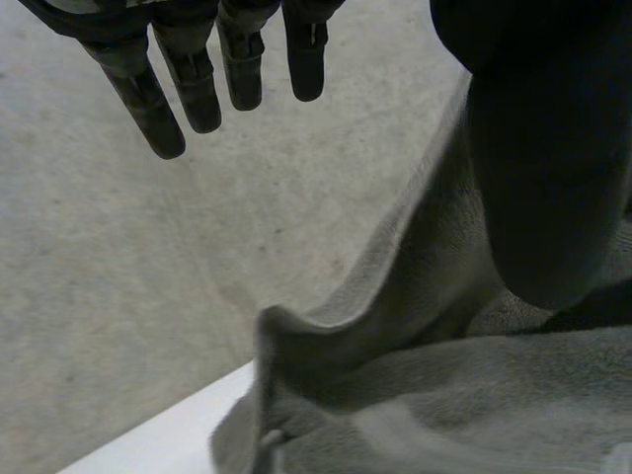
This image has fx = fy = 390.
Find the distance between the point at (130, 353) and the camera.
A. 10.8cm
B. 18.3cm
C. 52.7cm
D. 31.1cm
C. 52.7cm
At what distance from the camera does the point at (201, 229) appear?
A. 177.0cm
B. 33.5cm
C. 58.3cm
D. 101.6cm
C. 58.3cm
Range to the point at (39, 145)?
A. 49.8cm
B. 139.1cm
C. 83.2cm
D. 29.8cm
A. 49.8cm
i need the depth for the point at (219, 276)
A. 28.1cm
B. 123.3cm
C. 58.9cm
C. 58.9cm
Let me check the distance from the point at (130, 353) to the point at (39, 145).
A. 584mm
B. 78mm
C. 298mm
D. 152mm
C. 298mm
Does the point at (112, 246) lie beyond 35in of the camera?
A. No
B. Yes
A. No
